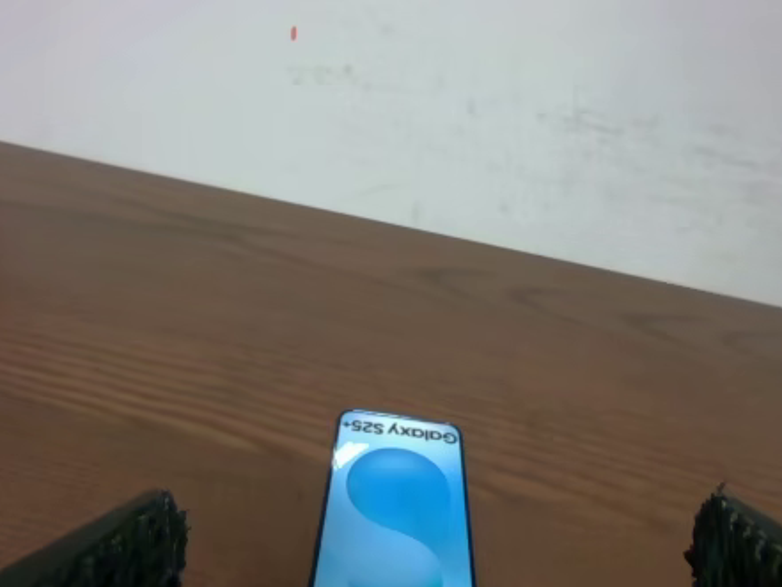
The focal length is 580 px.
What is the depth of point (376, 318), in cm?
46.0
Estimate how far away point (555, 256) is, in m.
0.620
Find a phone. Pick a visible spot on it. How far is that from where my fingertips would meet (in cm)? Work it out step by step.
Where the fingertips would meet: at (437, 524), depth ≈ 9.5 cm
Phone: at (394, 564), depth ≈ 26.7 cm
Forward = object depth - fingertip depth = 26.7 - 9.5 = 17.2 cm
Right of the fingertips ≈ -2.2 cm
Down from the fingertips ≈ 8.0 cm
Straight-line distance = √(forward² + right² + down²) = √(17.2² + (-2.2)² + 8.0²) = 19.1 cm
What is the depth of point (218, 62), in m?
0.556
